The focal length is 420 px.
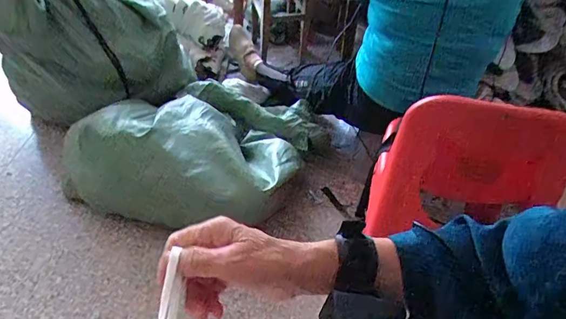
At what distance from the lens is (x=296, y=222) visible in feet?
3.81

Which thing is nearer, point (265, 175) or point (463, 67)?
point (265, 175)

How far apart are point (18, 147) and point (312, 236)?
103.8 centimetres

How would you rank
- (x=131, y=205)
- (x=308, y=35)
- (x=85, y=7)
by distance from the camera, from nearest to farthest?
(x=131, y=205) < (x=85, y=7) < (x=308, y=35)

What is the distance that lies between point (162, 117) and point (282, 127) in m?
0.38

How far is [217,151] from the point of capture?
3.573 feet

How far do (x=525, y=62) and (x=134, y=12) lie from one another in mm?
1267

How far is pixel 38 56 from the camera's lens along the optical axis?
4.144 ft

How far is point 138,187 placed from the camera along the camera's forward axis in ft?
3.67

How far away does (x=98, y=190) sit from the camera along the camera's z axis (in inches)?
45.86

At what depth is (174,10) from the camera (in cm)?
177.4

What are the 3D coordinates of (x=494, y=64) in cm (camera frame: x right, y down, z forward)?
(68.6, -30.7, 135.9)

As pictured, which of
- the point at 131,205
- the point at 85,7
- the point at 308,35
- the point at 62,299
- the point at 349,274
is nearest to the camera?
the point at 349,274

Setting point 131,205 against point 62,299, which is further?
point 131,205

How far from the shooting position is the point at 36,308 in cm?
98.9

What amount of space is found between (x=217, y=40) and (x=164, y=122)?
0.76 metres

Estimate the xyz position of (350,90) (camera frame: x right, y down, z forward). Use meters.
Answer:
(0.210, -0.213, 1.299)

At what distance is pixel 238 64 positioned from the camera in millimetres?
1812

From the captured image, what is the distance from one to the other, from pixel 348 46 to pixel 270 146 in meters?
0.81

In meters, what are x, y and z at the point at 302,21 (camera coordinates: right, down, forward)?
(0.085, -0.591, 1.806)

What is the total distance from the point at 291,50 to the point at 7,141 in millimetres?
1220

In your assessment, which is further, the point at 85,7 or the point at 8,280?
the point at 85,7

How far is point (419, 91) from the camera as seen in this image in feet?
3.98
